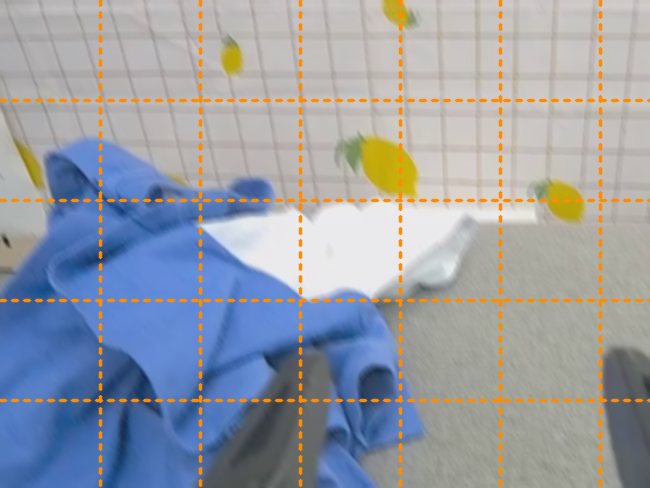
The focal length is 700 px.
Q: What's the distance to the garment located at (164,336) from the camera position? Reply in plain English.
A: The garment located at (164,336) sits about 11.2 inches away.
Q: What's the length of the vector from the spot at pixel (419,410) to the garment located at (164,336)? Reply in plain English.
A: Estimated: 4.5 inches.
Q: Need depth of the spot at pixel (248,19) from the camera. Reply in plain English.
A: Somewhere near 37.9 inches.
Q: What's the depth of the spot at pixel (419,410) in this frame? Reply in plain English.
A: I'd estimate 12.2 inches.
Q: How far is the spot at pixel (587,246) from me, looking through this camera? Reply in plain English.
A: I'd estimate 17.1 inches.
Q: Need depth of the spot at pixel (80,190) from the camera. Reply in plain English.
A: The spot at pixel (80,190) sits about 15.8 inches away.
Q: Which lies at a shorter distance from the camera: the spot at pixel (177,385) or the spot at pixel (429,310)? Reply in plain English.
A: Going with the spot at pixel (177,385).
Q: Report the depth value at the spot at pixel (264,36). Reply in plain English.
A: I'd say 38.2 inches.
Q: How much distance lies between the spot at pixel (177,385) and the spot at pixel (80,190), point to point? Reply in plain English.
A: The distance is about 6.7 inches.
